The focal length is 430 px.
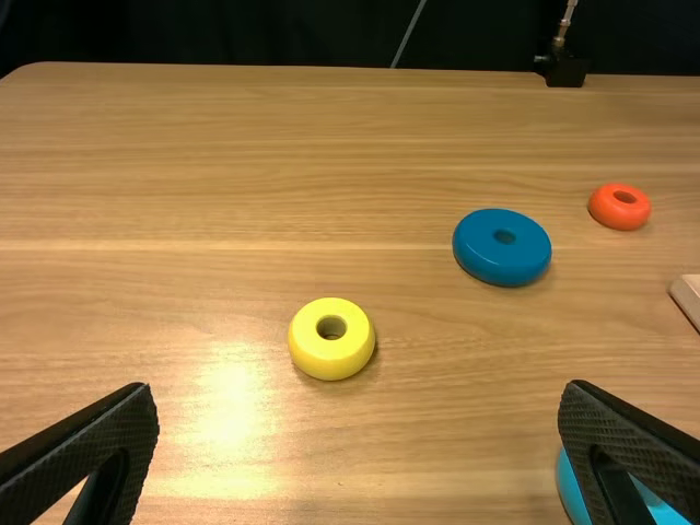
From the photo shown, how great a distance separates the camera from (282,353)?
24.3 centimetres

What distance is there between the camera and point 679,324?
26.7cm

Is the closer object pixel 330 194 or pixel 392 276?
pixel 392 276

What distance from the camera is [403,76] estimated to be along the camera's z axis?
21.60 inches

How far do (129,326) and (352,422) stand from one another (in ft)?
0.47

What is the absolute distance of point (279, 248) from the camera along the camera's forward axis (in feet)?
1.00

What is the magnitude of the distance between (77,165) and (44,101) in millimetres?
159

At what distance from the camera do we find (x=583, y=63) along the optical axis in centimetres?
52.1

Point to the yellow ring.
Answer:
(306, 350)

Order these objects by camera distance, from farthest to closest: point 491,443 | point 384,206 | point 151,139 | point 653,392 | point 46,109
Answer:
point 46,109 → point 151,139 → point 384,206 → point 653,392 → point 491,443

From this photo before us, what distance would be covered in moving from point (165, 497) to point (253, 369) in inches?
2.81

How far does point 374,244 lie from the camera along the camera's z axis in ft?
1.03

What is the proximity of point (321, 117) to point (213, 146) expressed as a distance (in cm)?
11.8

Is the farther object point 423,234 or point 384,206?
point 384,206

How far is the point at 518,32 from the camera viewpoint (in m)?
0.55

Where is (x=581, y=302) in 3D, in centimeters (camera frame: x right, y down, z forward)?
(14.8, 2.7, 27.8)

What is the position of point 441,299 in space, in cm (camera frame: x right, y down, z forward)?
(5.6, 2.5, 27.6)

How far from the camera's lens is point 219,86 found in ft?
1.66
